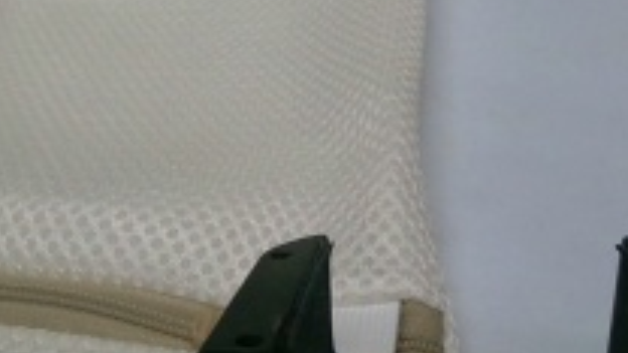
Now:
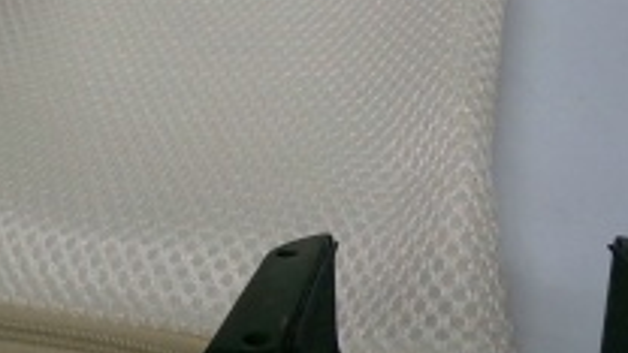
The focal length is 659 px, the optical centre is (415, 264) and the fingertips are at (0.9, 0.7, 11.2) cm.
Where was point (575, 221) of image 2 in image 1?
[493, 201]
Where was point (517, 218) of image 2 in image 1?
[442, 198]
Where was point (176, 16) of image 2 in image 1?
[118, 40]
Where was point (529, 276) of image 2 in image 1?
[454, 242]
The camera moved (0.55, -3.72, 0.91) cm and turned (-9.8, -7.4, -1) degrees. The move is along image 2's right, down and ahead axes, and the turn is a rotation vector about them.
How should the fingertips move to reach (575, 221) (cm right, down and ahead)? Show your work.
Match in image 1: (493, 201)
Lens distortion: small
Without the rotation = (493, 201) rotated by (9.8, 7.4, 1) degrees = (588, 83)
Parallax in y = 83 − 221 = -138 px
Pixels from centre = 83 − 264 = -181 px
Depth = (focal length × move down − pixels from centre × move ahead) / parallax = (659 × (-3.72) − (-181) × 0.91) / (-138) = (-2451.48 − (-164.71)) / (-138) = -2286.77 / (-138) = 16.6 cm
Right of the camera = (x − centre x) × depth / focal length = (575 − 415) × 16.6 / 659 = 4.0 cm
Down from the camera = (y − centre y) × depth / focal length = (221 − 264) × 16.6 / 659 = -1.1 cm
Offset = (right, down, depth) − fingertips = (4.0, -1.1, 16.6) − (0.9, 0.7, 11.2) = (3.1, -1.8, 5.4) cm
If I closed now, would that point be between the fingertips? no
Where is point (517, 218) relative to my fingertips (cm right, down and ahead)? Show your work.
Match in image 1: (442, 198)
Lens distortion: small
Without the rotation = (442, 198) rotated by (9.8, 7.4, 1) degrees = (533, 80)
Parallax in y = 80 − 218 = -138 px
Pixels from centre = 80 − 264 = -184 px
Depth = (focal length × move down − pixels from centre × move ahead) / parallax = (659 × (-3.72) − (-184) × 0.91) / (-138) = (-2451.48 − (-167.44)) / (-138) = -2284.04 / (-138) = 16.6 cm
Right of the camera = (x − centre x) × depth / focal length = (517 − 415) × 16.6 / 659 = 2.6 cm
Down from the camera = (y − centre y) × depth / focal length = (218 − 264) × 16.6 / 659 = -1.2 cm
Offset = (right, down, depth) − fingertips = (2.6, -1.2, 16.6) − (0.9, 0.7, 11.2) = (1.7, -1.9, 5.4) cm
If I closed now, would that point be between the fingertips? no
